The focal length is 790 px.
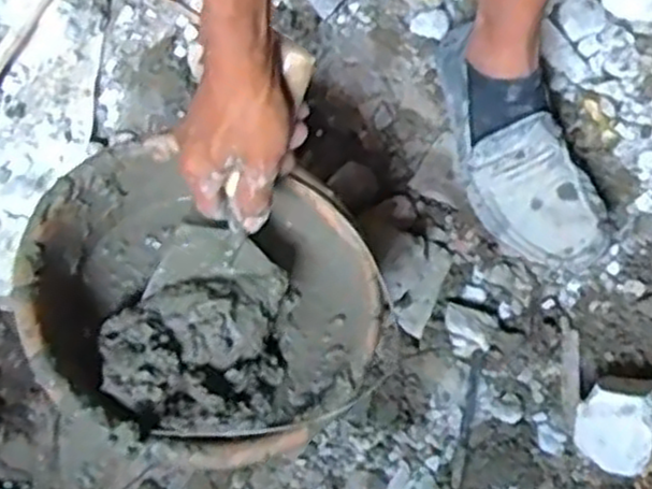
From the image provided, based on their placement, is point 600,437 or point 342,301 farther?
point 600,437

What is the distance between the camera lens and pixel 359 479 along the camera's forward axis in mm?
717

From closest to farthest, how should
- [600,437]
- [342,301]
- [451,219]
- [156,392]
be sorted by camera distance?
1. [156,392]
2. [342,301]
3. [600,437]
4. [451,219]

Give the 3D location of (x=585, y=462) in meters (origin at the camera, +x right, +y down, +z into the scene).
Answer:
(0.240, 0.201, 0.722)

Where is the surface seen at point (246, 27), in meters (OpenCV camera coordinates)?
(-0.045, -0.124, 0.456)

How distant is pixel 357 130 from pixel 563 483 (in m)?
0.395

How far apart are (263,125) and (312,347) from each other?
0.190 metres

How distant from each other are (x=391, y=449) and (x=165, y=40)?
0.484 meters

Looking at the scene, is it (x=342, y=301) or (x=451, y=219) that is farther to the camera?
(x=451, y=219)

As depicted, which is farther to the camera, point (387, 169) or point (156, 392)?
point (387, 169)

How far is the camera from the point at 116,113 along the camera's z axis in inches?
32.77

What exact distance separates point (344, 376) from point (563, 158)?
13.05 inches

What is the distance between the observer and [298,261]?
63.7 cm

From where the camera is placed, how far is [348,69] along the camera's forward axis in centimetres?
83.2

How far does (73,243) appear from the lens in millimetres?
628

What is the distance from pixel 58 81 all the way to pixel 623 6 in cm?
61.0

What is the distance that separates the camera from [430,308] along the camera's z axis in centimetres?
75.7

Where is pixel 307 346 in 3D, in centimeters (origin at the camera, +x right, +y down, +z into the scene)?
(-1.4, 7.8, 60.7)

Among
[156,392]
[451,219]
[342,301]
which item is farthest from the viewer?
[451,219]

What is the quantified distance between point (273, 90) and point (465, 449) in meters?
0.407

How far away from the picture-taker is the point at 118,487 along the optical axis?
2.339 feet

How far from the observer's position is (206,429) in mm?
557

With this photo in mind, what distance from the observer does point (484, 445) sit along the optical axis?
0.731 m
